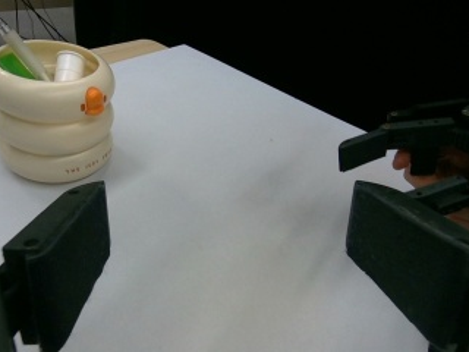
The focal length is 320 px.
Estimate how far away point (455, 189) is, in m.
0.191
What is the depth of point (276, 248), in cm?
28.9
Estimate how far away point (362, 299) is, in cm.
26.6
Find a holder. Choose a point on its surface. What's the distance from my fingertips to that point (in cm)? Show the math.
Where the fingertips would meet: at (232, 194), depth ≈ 11.2 cm
Holder: at (46, 110), depth ≈ 23.6 cm
Forward = object depth - fingertip depth = 23.6 - 11.2 = 12.4 cm
Right of the fingertips ≈ -12.7 cm
Down from the fingertips ≈ -5.5 cm
Total distance = √(forward² + right² + down²) = √(12.4² + (-12.7)² + (-5.5)²) = 18.6 cm
